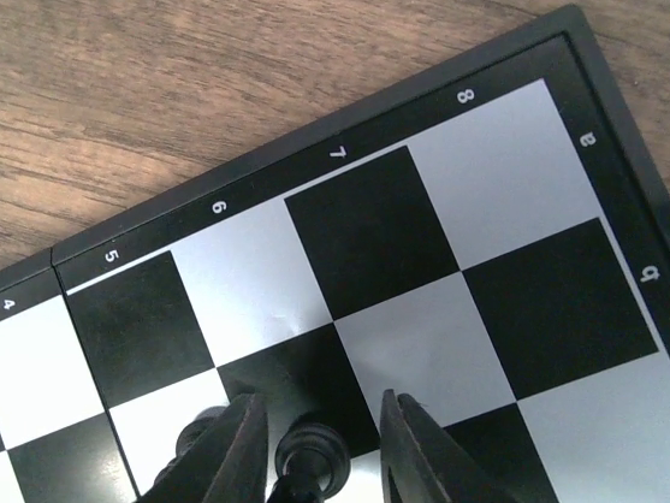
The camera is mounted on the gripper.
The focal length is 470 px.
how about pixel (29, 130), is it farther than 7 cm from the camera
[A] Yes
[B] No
[A]
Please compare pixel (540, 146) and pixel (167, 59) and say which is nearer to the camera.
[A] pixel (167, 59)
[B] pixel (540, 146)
[B]
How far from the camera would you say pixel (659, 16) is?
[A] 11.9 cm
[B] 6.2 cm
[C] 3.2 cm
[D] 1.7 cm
[A]
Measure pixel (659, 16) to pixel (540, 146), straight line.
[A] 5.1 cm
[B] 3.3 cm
[A]
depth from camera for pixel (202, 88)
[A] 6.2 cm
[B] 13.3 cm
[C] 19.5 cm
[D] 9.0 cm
[B]
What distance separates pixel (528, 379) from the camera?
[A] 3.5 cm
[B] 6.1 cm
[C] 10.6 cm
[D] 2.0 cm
[C]
